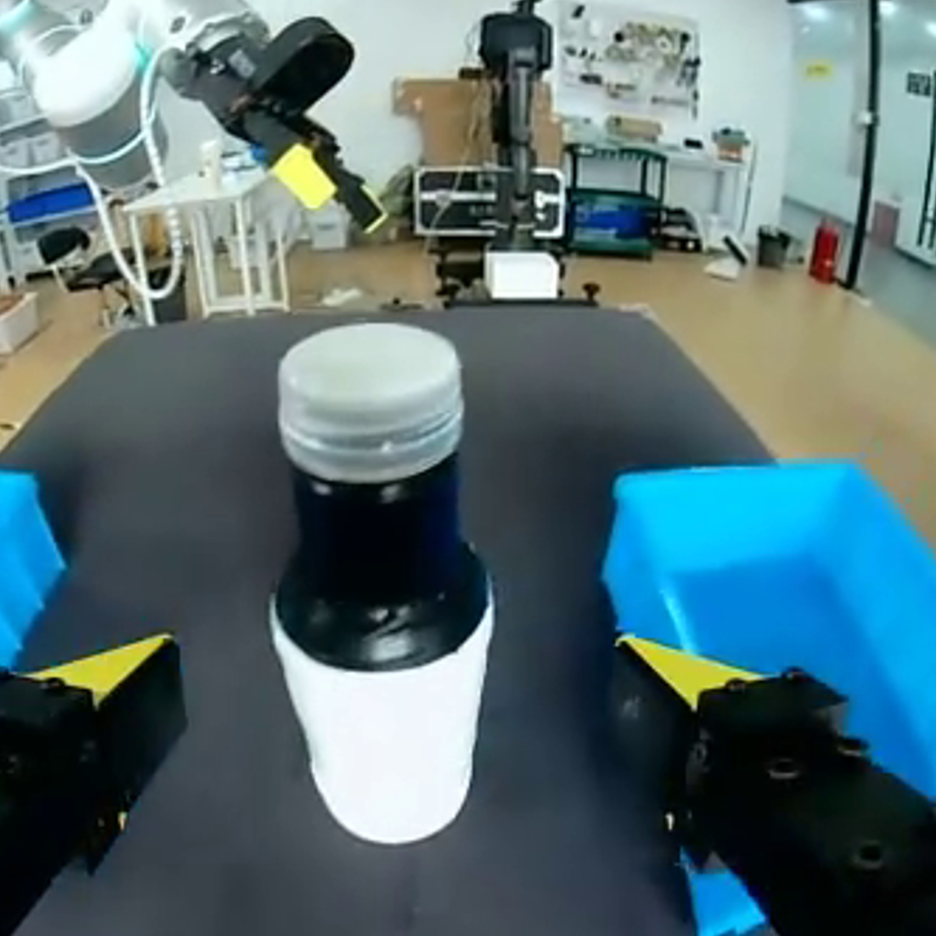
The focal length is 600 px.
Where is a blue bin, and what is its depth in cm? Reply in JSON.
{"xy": [751, 569], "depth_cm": 32.1}
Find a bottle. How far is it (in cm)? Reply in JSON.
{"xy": [383, 600], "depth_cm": 13.7}
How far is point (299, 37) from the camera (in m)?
0.353
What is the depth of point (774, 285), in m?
3.317
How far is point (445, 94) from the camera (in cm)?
339.3
